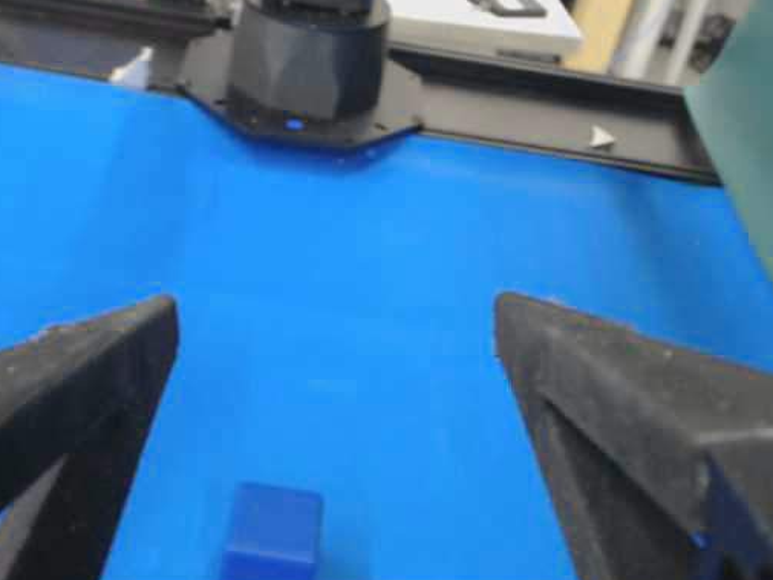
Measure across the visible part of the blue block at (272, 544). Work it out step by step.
Actual size ≈ 3.9 cm
Opposite edges: (227, 538), (318, 551)
Size in the image = √((318 - 227)² + (551 - 538)²) = 92 px
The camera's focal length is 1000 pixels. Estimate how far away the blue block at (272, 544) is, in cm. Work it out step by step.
Depth = focal length · actual size / size in the image = 1000 · 3.9 / 92 = 42.4 cm
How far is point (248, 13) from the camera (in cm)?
76.8
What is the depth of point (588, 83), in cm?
93.6
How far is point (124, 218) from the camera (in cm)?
65.6
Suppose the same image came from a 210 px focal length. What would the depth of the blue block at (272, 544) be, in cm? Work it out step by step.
Depth = focal length · actual size / size in the image = 210 · 3.9 / 92 = 8.9 cm
